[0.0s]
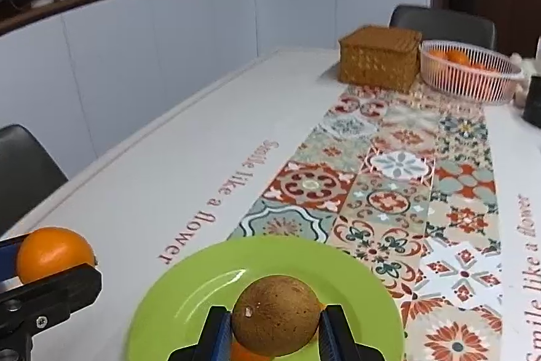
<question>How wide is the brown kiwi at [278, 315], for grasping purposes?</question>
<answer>Just about 0.025 m.</answer>
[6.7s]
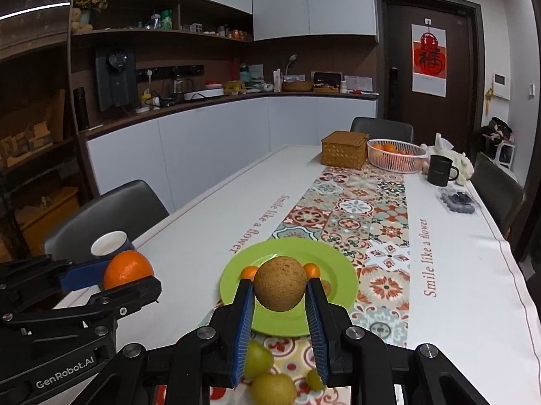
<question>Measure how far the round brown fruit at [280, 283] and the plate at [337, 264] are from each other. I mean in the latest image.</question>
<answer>About 0.326 m apart.</answer>
